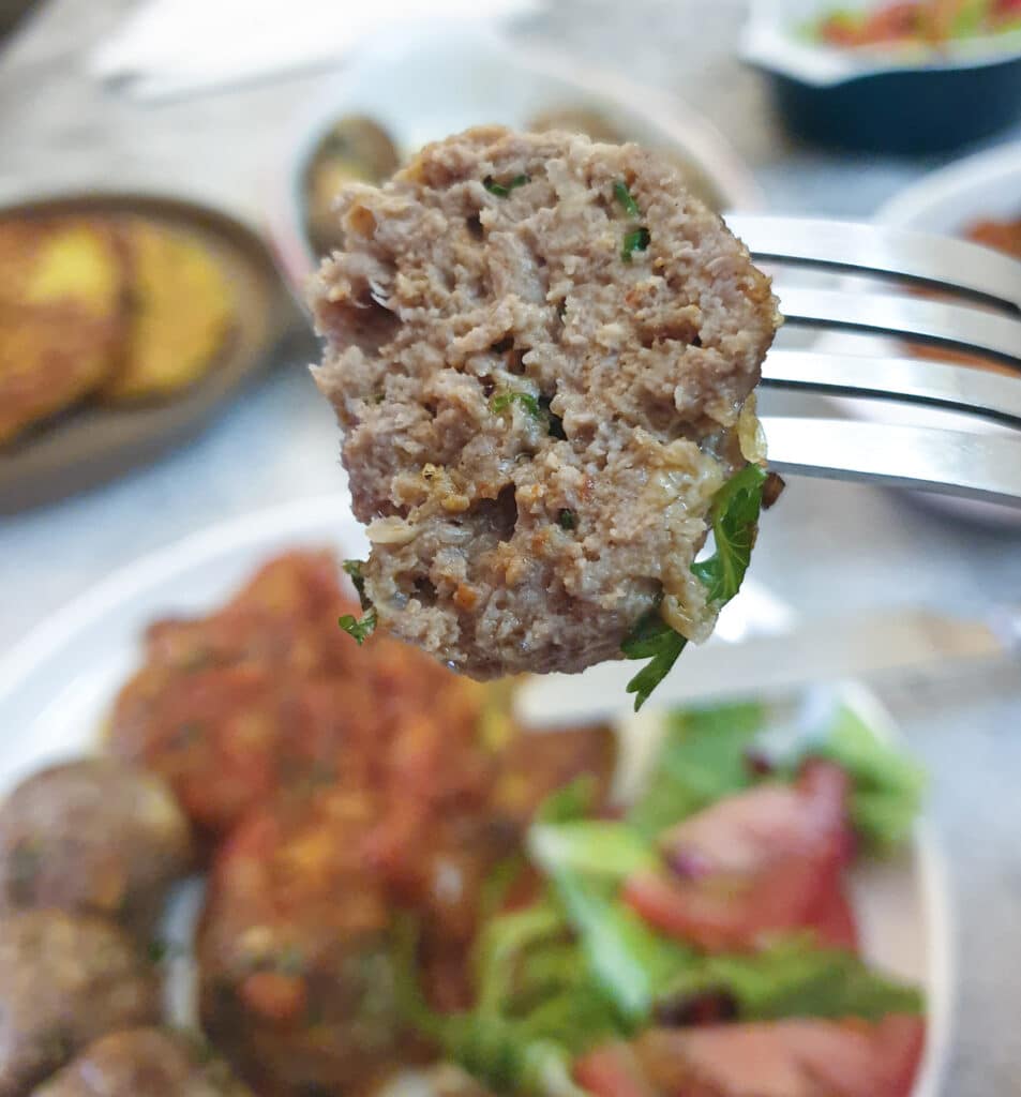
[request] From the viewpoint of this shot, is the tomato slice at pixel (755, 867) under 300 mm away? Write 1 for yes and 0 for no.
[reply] 0
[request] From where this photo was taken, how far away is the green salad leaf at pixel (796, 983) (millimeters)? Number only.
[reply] 372
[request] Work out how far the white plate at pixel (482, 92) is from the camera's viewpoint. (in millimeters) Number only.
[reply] 538
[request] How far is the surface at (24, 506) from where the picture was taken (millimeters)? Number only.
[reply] 470
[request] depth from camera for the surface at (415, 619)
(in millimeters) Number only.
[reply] 268
